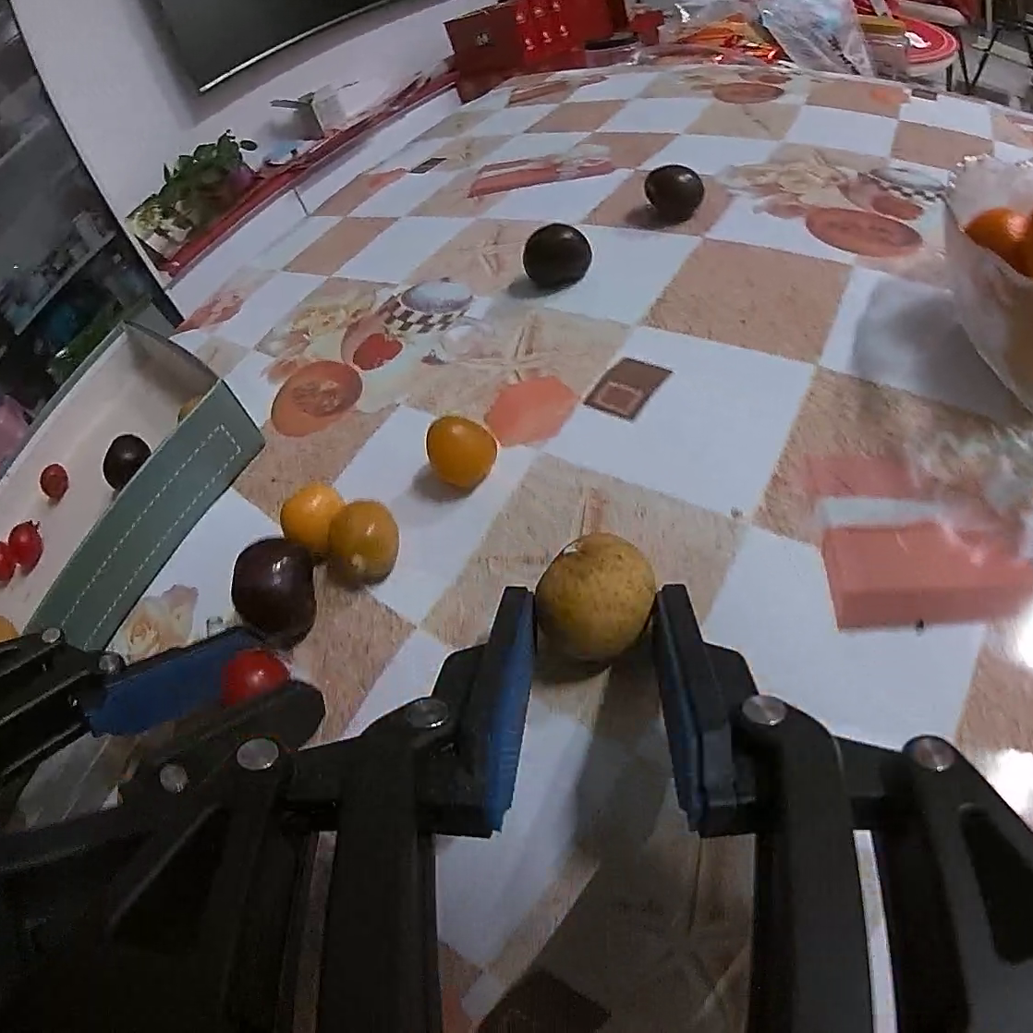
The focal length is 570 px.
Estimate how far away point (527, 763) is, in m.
0.114
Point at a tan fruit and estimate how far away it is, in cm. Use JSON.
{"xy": [597, 592], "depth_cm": 11.0}
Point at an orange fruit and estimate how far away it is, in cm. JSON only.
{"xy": [458, 446], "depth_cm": 15.8}
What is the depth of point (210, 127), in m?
1.385
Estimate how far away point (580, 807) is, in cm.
10.6
